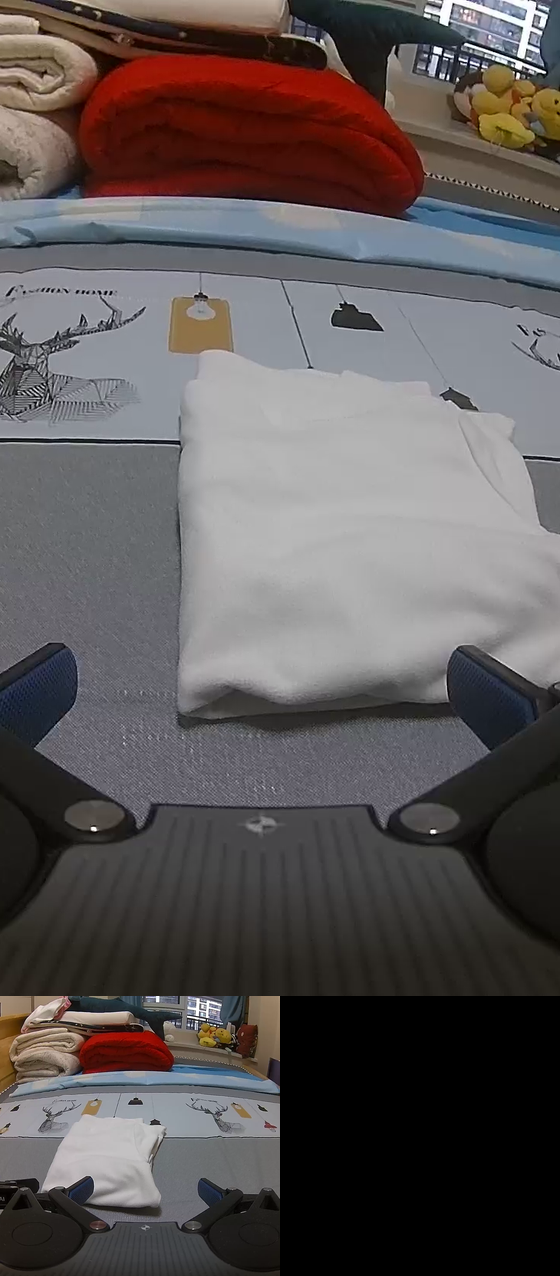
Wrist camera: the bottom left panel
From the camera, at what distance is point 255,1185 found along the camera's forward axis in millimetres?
299

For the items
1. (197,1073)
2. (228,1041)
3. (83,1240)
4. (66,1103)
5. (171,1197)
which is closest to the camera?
(83,1240)

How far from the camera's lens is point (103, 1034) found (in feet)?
2.782

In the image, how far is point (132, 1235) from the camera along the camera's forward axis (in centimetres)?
5.1

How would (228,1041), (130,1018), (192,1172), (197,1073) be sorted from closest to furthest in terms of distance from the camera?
(192,1172), (130,1018), (197,1073), (228,1041)

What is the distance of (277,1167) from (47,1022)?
138.7cm

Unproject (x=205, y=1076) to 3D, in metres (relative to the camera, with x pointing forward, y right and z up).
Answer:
(0.841, 0.382, 0.352)

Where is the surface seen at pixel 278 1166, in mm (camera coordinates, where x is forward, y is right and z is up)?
(335, 402, -88)

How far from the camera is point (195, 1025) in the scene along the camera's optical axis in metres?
1.782

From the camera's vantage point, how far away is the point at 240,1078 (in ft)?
2.771

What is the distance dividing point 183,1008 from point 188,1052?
41.59 inches

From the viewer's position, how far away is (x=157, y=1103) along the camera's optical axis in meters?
0.610

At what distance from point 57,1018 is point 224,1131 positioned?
1186 millimetres

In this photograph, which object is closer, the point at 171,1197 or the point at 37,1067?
the point at 171,1197

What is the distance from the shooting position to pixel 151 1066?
0.909 metres

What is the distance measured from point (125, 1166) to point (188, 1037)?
6.950ft

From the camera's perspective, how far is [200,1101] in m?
0.632

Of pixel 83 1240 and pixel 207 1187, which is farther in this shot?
pixel 207 1187

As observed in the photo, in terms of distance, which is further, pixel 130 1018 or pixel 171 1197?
pixel 130 1018

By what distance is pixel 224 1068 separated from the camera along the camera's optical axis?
41.30 inches

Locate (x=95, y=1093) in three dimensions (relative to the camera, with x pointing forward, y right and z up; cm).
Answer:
(70.2, -20.4, 19.5)
